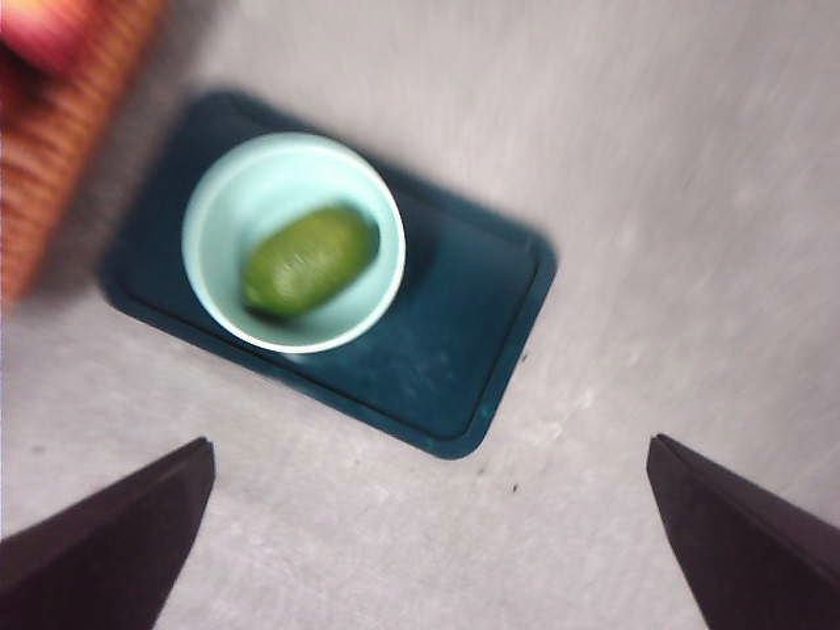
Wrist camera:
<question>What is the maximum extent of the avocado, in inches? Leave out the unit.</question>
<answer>3.3</answer>
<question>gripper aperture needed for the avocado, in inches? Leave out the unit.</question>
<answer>1.9</answer>
